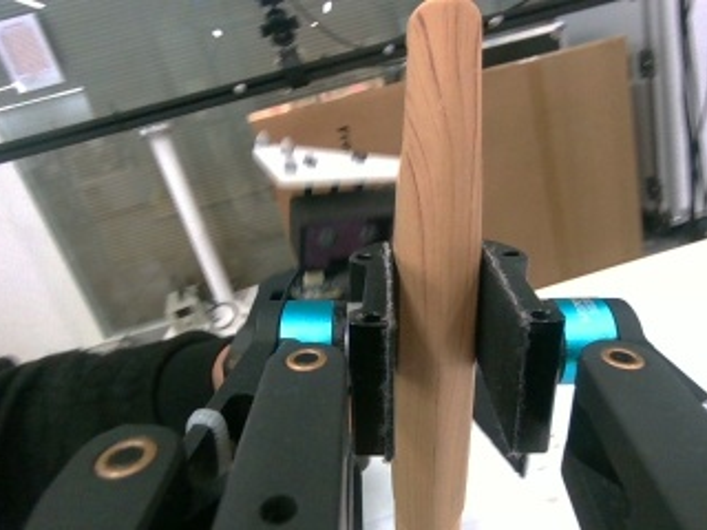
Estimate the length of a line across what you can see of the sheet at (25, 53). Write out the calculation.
True size: about 21.8 cm
Edge pixels: (3, 63), (47, 44)
Size in pixels = sqrt((47 - 3)^2 + (63 - 44)^2) = 48 px
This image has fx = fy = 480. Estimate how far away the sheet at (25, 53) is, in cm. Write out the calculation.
Depth = focal length * true size / size in pixels = 480 * 21.8 / 48 = 218.0 cm
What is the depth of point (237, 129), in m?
2.416
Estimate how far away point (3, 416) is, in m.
0.339
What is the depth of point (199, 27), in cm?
226.1
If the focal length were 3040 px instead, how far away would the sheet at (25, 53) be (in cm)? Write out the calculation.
Depth = focal length * true size / size in pixels = 3040 * 21.8 / 48 = 1380.7 cm
